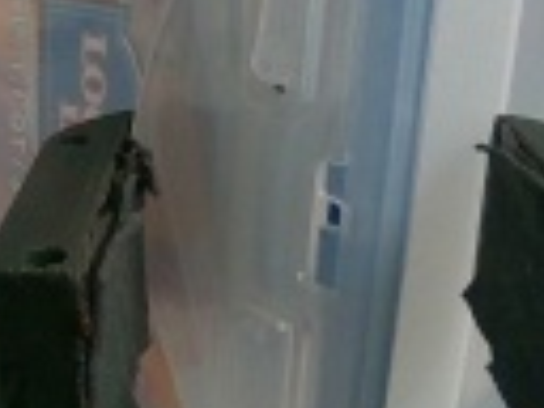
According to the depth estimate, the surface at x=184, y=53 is 11 centimeters from the camera.
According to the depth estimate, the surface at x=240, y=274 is 11 centimeters from the camera.
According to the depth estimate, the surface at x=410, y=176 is 10 centimeters from the camera.
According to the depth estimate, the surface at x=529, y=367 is 9 centimeters from the camera.
